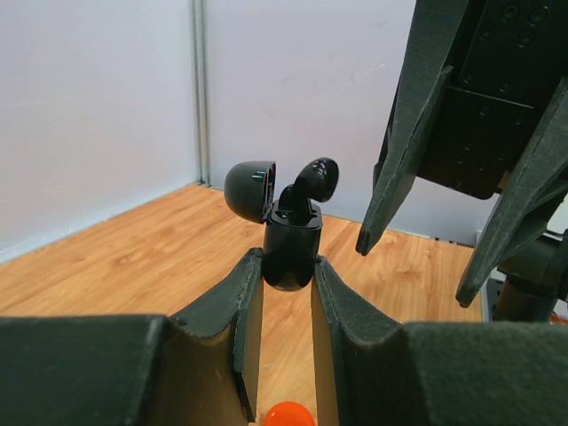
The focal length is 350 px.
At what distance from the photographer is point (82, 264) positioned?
0.561 m

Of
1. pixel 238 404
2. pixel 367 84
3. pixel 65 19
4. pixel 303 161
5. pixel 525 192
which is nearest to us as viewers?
pixel 238 404

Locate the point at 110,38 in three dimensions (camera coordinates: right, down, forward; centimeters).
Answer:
(-34.9, -34.6, 66.7)

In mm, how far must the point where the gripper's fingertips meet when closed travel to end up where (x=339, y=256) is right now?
495

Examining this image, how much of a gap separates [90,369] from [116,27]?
32.11 inches

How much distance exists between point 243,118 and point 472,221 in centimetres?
60.8

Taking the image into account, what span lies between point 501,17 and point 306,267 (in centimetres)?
12.7

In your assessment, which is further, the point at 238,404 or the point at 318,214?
the point at 318,214

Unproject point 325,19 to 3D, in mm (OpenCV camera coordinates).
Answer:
(77, -425, 742)

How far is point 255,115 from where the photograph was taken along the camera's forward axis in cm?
89.3

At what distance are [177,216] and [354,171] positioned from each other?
0.422 meters

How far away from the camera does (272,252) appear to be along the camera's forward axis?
4.76 inches

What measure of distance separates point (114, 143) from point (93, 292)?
361 mm

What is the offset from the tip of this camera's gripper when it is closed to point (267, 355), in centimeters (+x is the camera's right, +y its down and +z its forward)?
(-2.5, 14.7, 26.2)

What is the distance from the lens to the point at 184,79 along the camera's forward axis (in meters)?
0.872

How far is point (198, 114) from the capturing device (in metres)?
0.940

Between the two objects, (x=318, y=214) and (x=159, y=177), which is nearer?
(x=318, y=214)

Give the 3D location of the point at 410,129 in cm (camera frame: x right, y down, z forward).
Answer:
(4.7, -3.4, 13.5)

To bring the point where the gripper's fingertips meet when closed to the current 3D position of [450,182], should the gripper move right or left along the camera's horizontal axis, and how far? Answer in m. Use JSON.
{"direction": "right", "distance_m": 0.085}

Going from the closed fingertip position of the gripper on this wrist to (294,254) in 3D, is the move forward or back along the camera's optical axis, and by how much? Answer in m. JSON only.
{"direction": "back", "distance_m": 0.031}

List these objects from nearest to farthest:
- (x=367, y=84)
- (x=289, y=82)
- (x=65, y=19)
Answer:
(x=65, y=19) → (x=367, y=84) → (x=289, y=82)

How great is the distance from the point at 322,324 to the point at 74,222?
0.738m

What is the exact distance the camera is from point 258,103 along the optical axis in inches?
34.54

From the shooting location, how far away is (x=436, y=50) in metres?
0.136

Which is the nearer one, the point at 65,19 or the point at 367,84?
the point at 65,19

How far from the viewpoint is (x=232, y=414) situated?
0.241ft

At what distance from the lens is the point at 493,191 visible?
0.169 m
